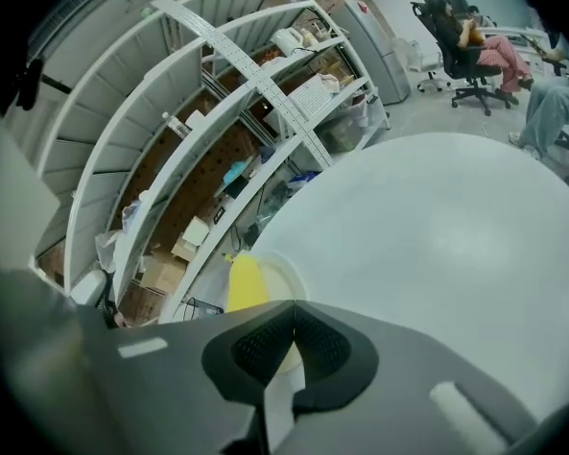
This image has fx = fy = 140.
What's the camera depth reading for pixel <391, 143>? Use meters. Tell me briefly.
Judging by eye, pixel <391, 143> is 0.17 metres from the camera.
Which is farther away in this picture, pixel <171, 196> or pixel <258, 146>? Answer in a sentence.
In this photo, of pixel <171, 196> and pixel <258, 146>, the more distant one is pixel <258, 146>.
pixel <314, 170> further from lens than pixel <275, 111>
Answer yes or no.
Yes.
How far apart, point to point, are pixel <314, 170> and pixel <277, 185>? Use meters. Tell me briefly.
The distance from pixel <314, 170> to pixel <277, 185> is 0.37 metres.
Please report the distance between the lens and pixel <168, 235>. Use meters. Tell me briefly.
From the lens, pixel <168, 235> is about 1.20 metres away.
Depth estimate for pixel <277, 185>, please. Use meters. Tell me briefly.
The range from the camera to pixel <277, 185> is 1.32 metres.
From pixel <171, 196>, how far is pixel <391, 143>? Use meters. Tell me briefly.
As the crow flies, pixel <171, 196> to pixel <391, 143> is 1.43 metres.
